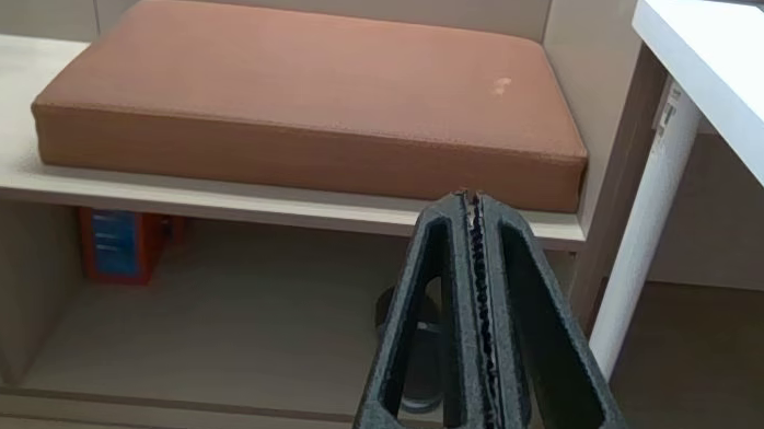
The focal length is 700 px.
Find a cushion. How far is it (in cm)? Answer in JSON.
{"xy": [310, 92], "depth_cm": 91.1}
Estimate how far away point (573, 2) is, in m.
1.02
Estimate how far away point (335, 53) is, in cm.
103.1
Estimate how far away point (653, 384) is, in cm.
125.2
